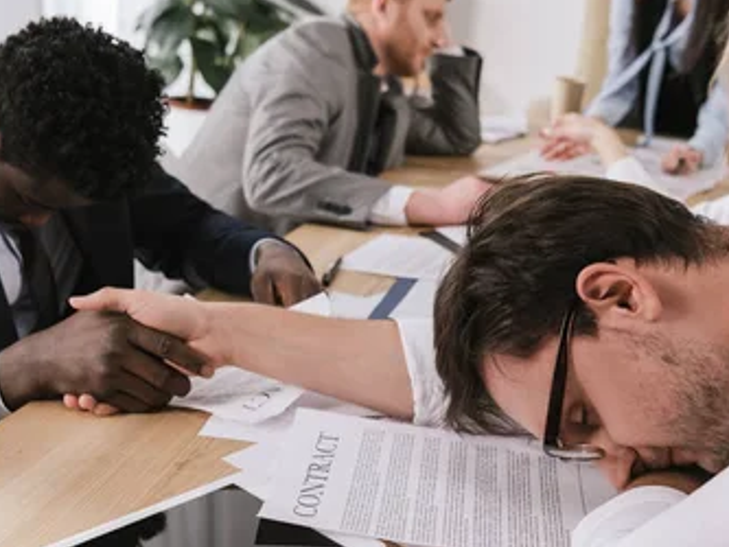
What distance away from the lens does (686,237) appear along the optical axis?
848 millimetres

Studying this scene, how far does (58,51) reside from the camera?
111 centimetres

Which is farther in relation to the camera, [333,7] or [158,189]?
[333,7]

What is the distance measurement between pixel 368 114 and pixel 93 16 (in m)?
2.21

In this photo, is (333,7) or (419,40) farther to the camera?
(333,7)

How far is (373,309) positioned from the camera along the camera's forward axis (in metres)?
1.33

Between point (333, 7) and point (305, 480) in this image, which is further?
point (333, 7)

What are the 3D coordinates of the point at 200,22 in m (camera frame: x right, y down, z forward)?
(-0.69, -1.06, 4.04)

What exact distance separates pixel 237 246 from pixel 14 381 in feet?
1.70

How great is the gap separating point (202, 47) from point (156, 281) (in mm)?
2415

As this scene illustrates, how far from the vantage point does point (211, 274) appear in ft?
4.87

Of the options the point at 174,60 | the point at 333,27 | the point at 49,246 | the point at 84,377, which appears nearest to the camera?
the point at 84,377

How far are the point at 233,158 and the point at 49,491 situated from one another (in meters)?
1.31

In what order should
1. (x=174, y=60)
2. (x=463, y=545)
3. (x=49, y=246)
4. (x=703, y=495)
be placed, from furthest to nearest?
(x=174, y=60)
(x=49, y=246)
(x=463, y=545)
(x=703, y=495)

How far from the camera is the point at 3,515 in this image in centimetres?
81

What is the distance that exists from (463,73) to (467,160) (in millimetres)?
267

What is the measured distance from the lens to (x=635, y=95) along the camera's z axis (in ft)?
9.78

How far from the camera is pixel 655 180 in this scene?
7.27 ft

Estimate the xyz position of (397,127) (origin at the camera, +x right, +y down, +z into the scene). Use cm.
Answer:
(8, -35, 231)

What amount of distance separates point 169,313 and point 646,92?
2212 millimetres

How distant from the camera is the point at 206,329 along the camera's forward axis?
1.10m

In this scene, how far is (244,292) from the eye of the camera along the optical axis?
4.75 ft

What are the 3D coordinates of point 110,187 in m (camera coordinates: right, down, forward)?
(-0.30, -0.10, 1.12)
